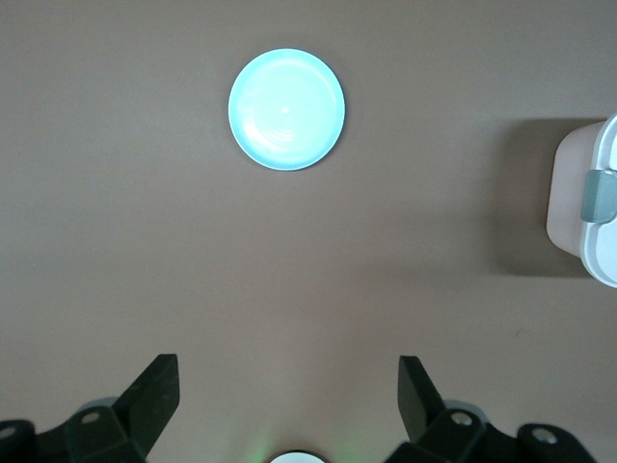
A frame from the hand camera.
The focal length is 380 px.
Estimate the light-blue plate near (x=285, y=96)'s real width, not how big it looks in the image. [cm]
about 18.4 cm
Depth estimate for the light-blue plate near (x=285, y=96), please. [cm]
about 59.6 cm
